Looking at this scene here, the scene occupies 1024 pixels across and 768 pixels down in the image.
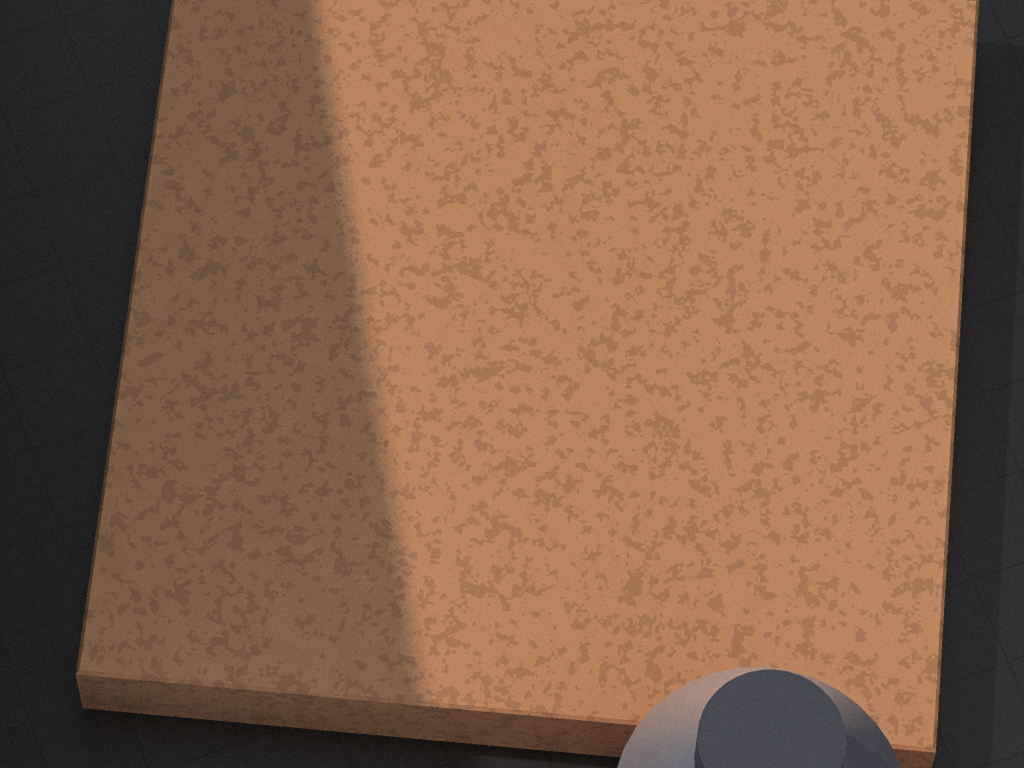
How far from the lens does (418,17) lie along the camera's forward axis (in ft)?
3.640

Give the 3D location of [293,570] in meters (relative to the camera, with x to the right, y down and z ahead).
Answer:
(-0.050, 0.043, 1.048)

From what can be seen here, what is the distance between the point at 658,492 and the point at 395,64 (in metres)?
0.128

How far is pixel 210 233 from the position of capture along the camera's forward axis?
1.084 m

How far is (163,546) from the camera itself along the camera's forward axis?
105.0 centimetres

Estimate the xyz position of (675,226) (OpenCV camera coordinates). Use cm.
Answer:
(3.9, -3.7, 108.6)

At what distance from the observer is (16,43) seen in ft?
3.714

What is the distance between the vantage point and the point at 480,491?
1.057 meters

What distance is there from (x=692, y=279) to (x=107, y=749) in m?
0.176

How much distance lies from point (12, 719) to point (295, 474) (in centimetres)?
8.6

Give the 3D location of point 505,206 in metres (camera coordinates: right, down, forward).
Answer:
(-0.002, -0.042, 1.088)

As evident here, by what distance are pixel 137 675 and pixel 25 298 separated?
0.371ft

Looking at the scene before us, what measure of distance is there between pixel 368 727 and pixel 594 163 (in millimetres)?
148

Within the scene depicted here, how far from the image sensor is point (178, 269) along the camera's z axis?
108.0 cm

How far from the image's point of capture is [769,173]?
1.093m

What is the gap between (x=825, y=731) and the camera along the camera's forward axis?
36.26 inches

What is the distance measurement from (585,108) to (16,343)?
0.148 metres

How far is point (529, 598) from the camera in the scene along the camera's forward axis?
1.046m
